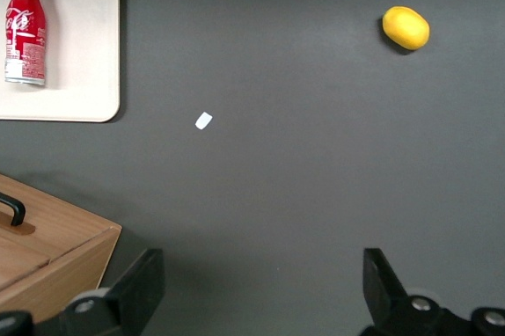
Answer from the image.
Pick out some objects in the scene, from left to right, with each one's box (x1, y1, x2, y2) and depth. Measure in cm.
- small white object: [195, 112, 213, 129]; 59.2 cm
- yellow lemon: [383, 6, 429, 50]; 54.0 cm

